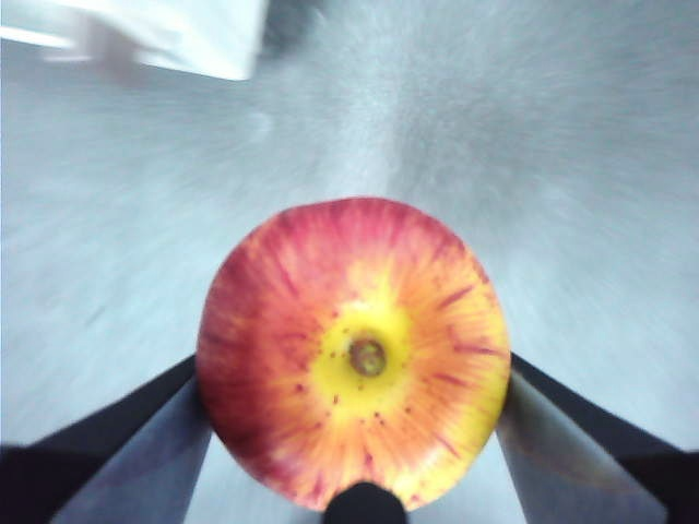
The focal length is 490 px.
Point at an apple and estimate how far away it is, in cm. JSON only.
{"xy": [353, 348], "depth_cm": 9.6}
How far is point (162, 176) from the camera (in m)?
0.247
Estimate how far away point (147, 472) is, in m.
0.096
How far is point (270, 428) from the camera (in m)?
0.095
